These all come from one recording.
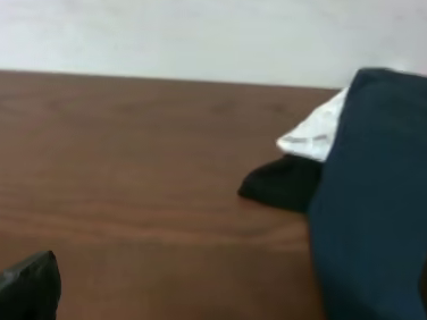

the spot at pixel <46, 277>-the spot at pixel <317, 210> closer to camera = spot at pixel <46, 277>
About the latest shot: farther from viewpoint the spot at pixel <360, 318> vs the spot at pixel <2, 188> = spot at pixel <2, 188>
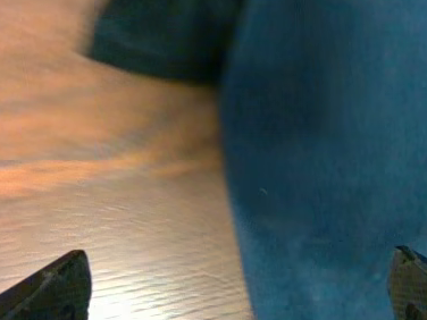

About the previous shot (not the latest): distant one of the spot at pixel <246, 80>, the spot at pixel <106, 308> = spot at pixel <246, 80>
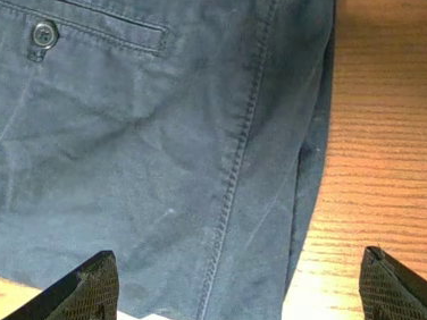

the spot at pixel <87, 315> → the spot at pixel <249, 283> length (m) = 0.157
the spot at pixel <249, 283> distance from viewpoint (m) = 0.225
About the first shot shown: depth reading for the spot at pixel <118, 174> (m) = 0.423
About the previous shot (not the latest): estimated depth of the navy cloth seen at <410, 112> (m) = 0.180
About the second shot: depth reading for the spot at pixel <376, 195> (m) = 0.184
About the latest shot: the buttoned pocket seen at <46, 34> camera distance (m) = 0.237
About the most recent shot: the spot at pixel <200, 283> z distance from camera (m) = 0.229
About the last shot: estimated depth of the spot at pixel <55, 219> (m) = 0.244
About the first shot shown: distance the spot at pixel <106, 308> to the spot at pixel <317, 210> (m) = 0.213
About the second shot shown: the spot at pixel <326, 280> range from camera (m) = 0.187
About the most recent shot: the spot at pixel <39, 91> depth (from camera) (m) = 0.241
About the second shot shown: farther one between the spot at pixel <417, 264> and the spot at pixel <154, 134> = spot at pixel <154, 134>
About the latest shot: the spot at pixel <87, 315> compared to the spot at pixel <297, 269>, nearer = spot at pixel <87, 315>
